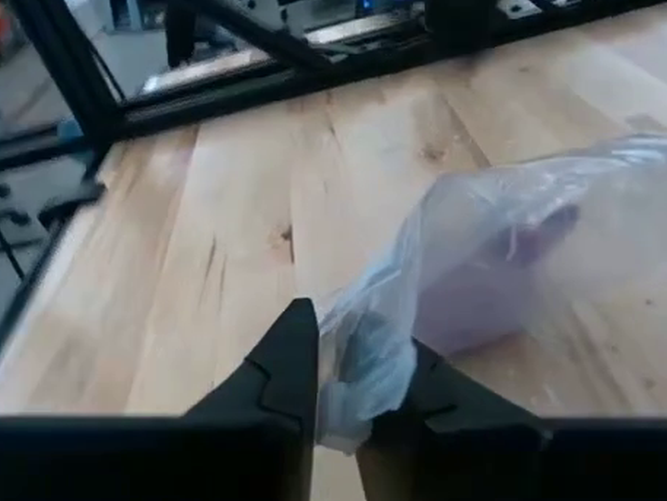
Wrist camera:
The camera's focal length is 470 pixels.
more remote of the spot at pixel (362, 317) and the spot at pixel (85, 199)	The spot at pixel (85, 199)
depth of the spot at pixel (353, 380)	3.4 inches
depth at the spot at pixel (623, 253)	9.6 inches
depth reading for the spot at pixel (124, 180)	16.0 inches
the spot at pixel (117, 279) to the spot at pixel (124, 180) straight line	5.5 inches
lens-to-spot at pixel (117, 279) distance	11.9 inches
